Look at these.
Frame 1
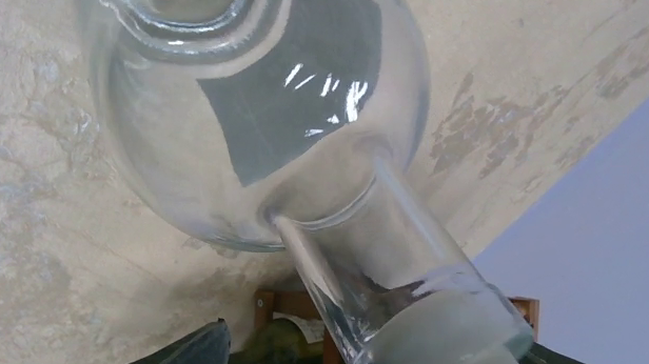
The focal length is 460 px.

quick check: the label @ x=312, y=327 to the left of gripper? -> Yes.
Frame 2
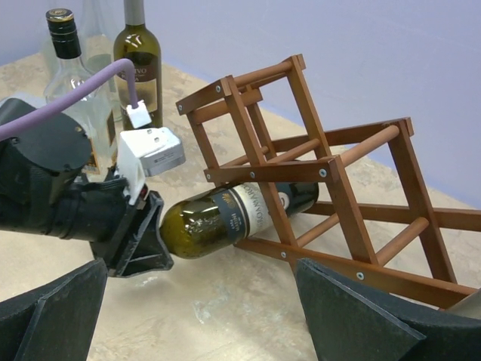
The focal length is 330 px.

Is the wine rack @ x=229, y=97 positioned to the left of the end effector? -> No.
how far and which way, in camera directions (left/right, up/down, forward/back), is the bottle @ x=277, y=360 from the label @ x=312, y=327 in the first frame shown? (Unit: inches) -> 1.1 in left / 0.9 in down / 0.7 in back.
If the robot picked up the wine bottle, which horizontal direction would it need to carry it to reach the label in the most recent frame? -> Right.
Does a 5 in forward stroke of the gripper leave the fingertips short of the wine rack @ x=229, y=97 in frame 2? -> Yes.
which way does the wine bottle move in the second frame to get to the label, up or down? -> Down.
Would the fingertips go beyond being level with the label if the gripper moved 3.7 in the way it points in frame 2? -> No.
